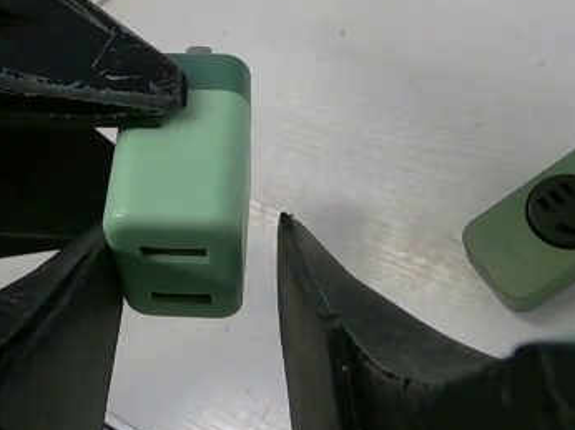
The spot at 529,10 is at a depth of 0.39 metres.
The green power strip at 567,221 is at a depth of 0.32 metres.
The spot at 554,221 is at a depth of 0.32 metres.
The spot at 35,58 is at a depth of 0.12 metres.
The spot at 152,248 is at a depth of 0.12 metres.
